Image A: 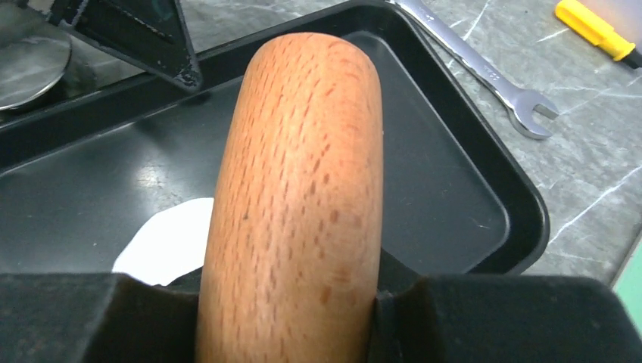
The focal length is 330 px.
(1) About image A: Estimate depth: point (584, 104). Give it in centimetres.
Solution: 30.7 cm
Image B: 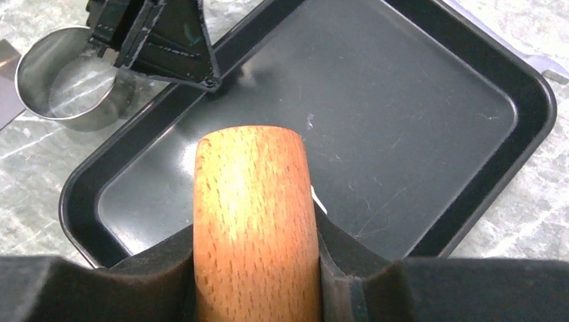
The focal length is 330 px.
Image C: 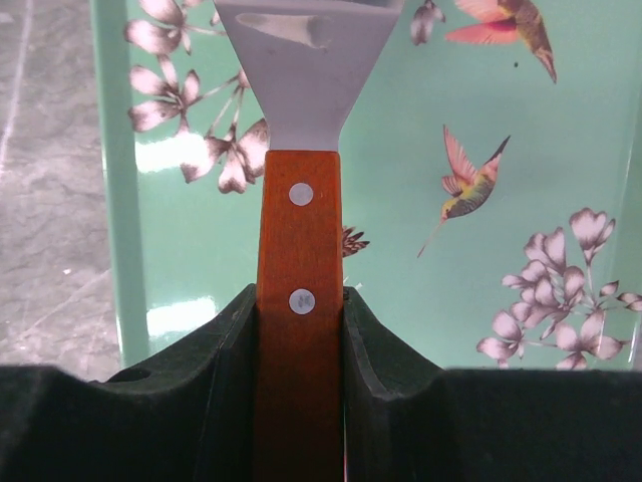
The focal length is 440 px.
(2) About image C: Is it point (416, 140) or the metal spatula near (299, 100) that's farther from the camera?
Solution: Point (416, 140)
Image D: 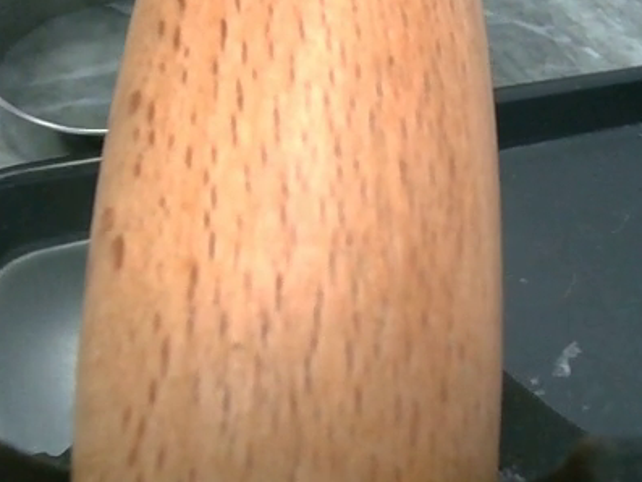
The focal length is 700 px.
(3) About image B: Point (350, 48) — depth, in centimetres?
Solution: 29.6 cm
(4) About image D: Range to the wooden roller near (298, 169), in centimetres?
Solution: 5.2 cm
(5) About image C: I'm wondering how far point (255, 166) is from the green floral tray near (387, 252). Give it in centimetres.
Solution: 9.1 cm
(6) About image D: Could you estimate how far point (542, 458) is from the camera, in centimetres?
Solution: 6.9 cm
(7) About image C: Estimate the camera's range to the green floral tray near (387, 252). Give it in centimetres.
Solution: 25.7 cm
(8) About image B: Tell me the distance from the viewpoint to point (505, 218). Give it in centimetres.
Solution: 26.0 cm
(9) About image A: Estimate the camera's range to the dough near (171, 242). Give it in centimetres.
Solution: 20.1 cm
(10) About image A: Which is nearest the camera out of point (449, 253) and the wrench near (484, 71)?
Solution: Point (449, 253)
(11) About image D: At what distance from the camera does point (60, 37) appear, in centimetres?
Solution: 25.9 cm
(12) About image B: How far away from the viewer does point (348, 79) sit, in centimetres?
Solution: 28.9 cm
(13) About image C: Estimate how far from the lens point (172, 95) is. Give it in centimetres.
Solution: 23.0 cm
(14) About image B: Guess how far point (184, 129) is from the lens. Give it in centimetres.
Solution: 28.0 cm
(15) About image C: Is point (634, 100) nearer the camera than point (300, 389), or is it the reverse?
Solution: Point (300, 389)
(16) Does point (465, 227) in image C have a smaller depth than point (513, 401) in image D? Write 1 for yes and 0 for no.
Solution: 0
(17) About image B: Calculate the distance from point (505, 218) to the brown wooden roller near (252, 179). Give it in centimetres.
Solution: 25.9 cm
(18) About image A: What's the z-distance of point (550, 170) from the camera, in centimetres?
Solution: 27.7 cm
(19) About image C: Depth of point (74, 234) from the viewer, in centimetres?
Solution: 24.6 cm
